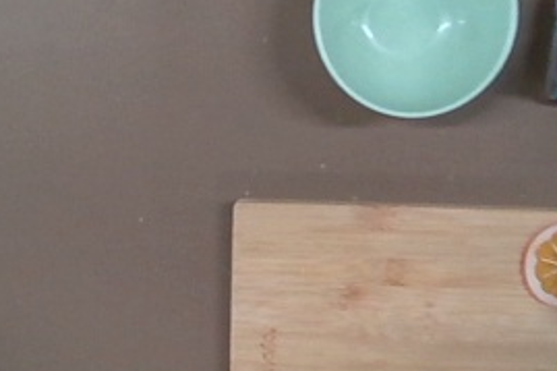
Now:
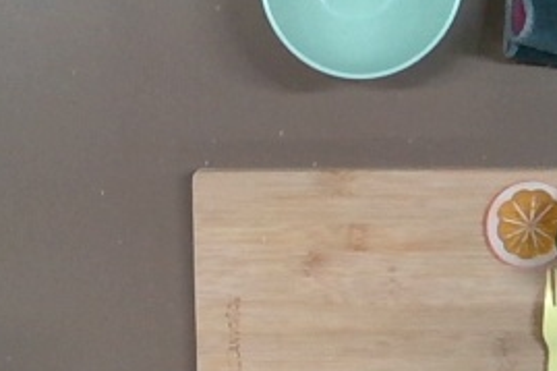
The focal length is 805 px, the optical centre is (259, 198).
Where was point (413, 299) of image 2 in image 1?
[448, 335]
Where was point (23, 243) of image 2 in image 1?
[59, 266]
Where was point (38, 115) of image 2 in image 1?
[80, 139]
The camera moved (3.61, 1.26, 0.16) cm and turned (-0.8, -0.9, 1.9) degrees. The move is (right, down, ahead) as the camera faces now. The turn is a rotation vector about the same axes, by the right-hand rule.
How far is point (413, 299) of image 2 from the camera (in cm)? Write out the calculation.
Match in image 1: (448, 335)
Lens distortion: small
With the camera's turn undone = (448, 335) rotated by (0.8, 0.9, -1.9) degrees = (465, 317)
Disparity in x = 465 − 413 = 52 px
Pixels from centre = 465 − 259 = 206 px
Depth = (focal length × move right − pixels from centre × move ahead) ÷ disparity = (805 × 3.61 − 206 × 0.16) ÷ 52 = (2906.05 − 32.96) ÷ 52 = 2873.09 ÷ 52 = 55.3 cm
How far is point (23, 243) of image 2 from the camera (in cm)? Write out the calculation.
Match in image 1: (59, 266)
Lens distortion: small
With the camera's turn undone = (59, 266) rotated by (0.8, 0.9, -1.9) degrees = (75, 261)
Disparity in x = 75 − 23 = 52 px
Pixels from centre = 75 − 259 = -184 px
Depth = (focal length × move right − pixels from centre × move ahead) ÷ disparity = (805 × 3.61 − (-184) × 0.16) ÷ 52 = (2906.05 − (-29.44)) ÷ 52 = 2935.49 ÷ 52 = 56.5 cm
